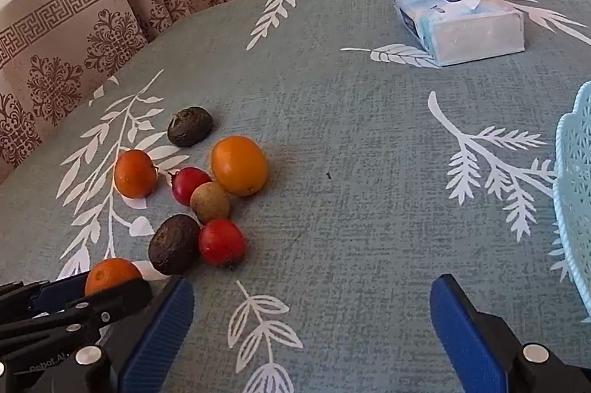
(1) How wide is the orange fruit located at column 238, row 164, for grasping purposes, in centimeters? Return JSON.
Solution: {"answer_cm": 3.6}
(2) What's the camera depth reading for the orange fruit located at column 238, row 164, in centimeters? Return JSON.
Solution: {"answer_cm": 22.9}
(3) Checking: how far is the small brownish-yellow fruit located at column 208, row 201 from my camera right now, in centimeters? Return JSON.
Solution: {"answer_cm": 22.1}
